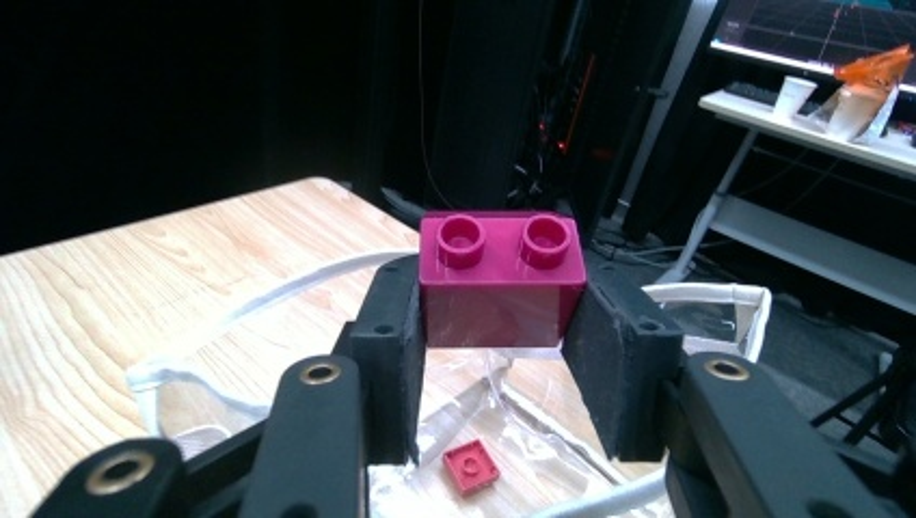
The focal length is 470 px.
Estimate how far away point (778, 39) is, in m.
1.433
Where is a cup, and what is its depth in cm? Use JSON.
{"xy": [798, 96], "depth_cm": 122.4}
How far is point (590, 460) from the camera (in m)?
0.369
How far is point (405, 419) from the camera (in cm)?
7.4
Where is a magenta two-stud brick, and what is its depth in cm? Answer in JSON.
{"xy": [502, 279], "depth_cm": 8.9}
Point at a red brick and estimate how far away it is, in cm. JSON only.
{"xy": [472, 465], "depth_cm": 34.1}
